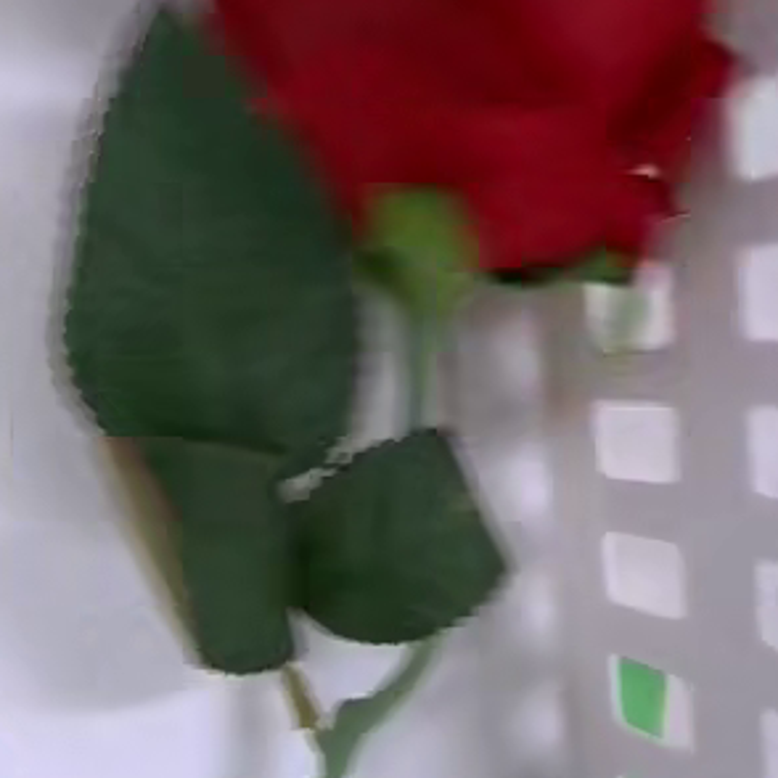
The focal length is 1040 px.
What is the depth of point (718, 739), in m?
0.185
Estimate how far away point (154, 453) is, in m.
0.152
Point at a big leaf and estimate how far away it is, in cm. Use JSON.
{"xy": [403, 538], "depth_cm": 16.6}
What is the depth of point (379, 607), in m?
0.168
